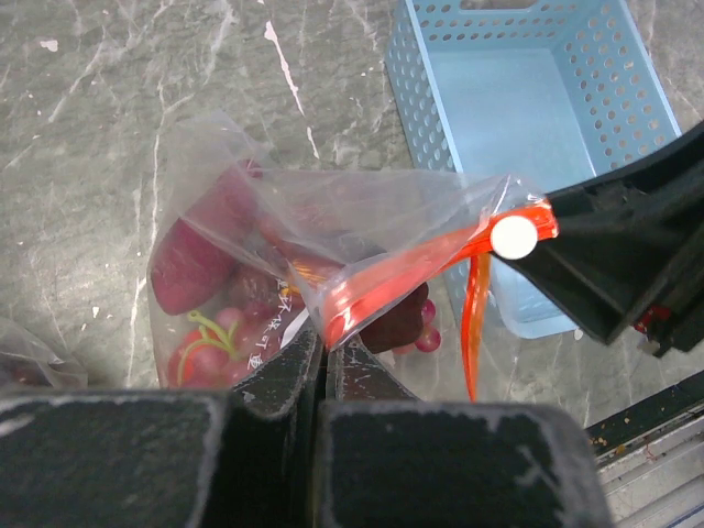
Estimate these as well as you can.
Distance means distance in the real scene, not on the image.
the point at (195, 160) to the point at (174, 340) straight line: 143 mm
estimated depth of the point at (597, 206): 204 mm
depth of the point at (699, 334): 173 mm
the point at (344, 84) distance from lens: 391 mm
